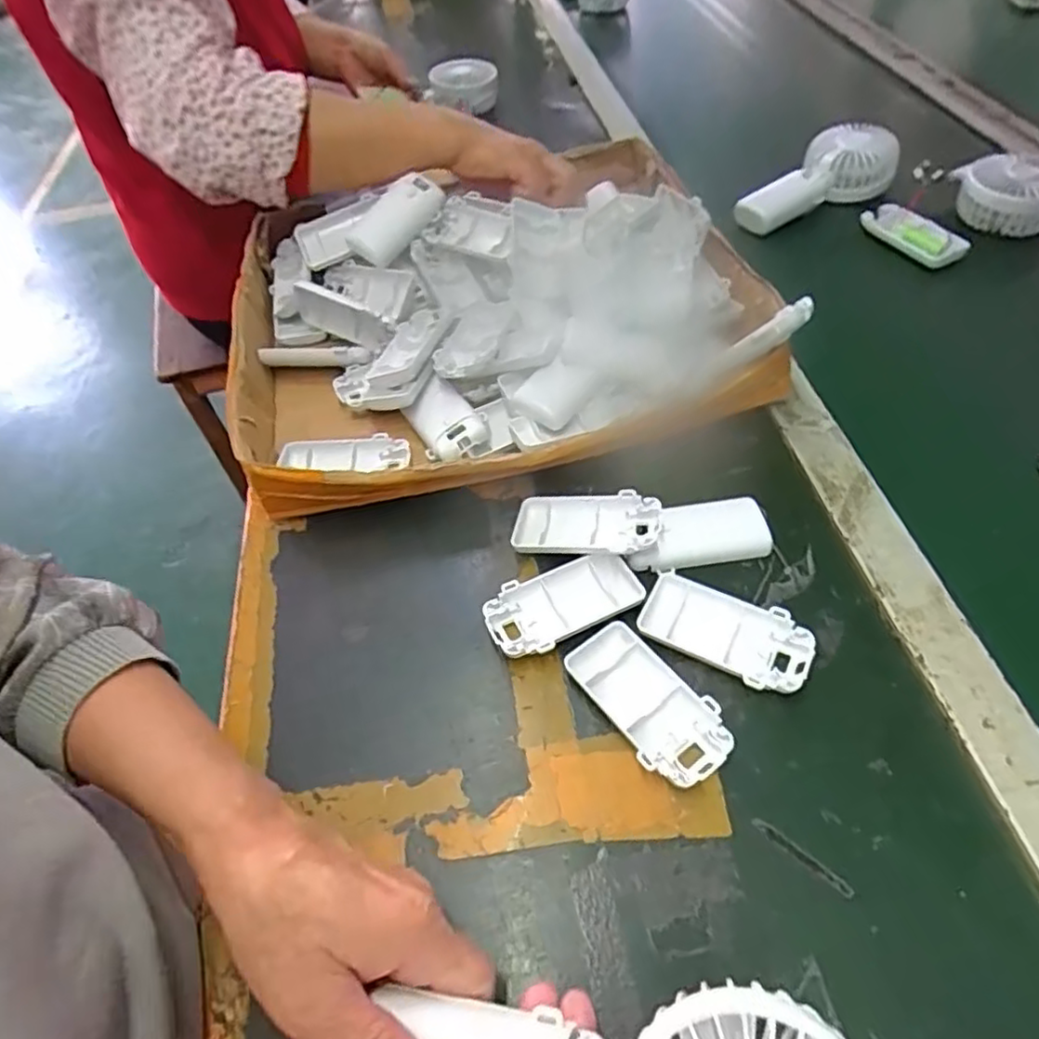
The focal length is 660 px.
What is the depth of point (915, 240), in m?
0.619
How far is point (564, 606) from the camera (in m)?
0.405
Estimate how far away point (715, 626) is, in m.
0.387
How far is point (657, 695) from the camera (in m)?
0.362
